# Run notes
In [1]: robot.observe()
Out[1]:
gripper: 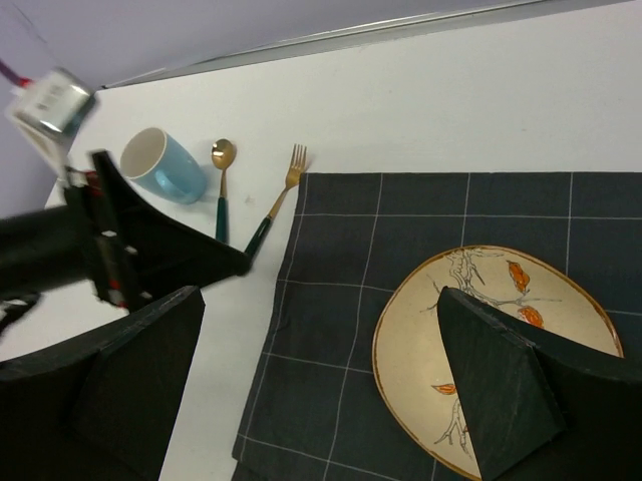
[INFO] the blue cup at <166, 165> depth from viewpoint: 0.510 m
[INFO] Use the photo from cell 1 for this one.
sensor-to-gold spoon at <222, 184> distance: 0.579 m
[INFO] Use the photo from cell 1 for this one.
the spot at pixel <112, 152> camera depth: 0.728 m
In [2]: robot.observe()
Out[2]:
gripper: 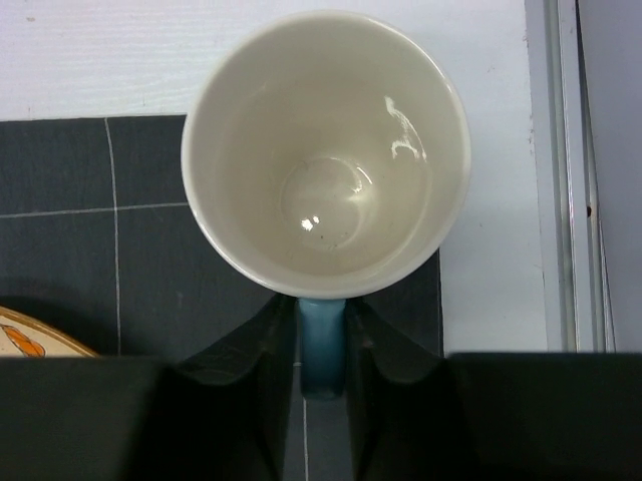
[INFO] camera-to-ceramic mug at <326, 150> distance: 0.163 m
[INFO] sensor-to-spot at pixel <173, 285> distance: 0.208 m
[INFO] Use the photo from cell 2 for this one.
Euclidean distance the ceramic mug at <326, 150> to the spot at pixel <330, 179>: 0.012 m
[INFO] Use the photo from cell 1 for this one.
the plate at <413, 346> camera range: 0.383 m
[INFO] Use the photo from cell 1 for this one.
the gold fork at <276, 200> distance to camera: 0.532 m
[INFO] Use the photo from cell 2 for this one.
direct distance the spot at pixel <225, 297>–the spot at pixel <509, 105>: 0.186 m
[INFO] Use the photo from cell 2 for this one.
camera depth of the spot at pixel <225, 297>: 0.208 m
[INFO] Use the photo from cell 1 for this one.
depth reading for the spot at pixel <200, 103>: 0.680 m
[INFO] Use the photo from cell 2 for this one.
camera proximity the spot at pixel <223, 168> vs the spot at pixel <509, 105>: The spot at pixel <223, 168>
